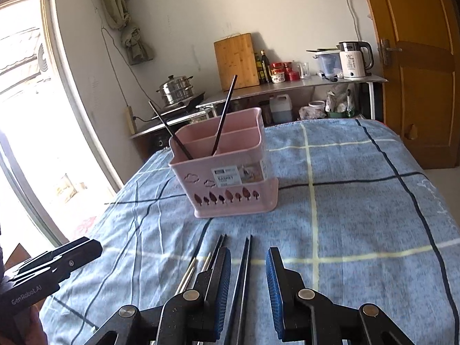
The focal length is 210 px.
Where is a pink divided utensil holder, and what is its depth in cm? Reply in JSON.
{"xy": [227, 184], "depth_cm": 31.6}
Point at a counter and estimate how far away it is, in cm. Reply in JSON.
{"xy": [316, 82], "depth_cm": 108.4}
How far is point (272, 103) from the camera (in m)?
1.466
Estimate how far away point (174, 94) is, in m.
1.356
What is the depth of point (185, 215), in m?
0.385
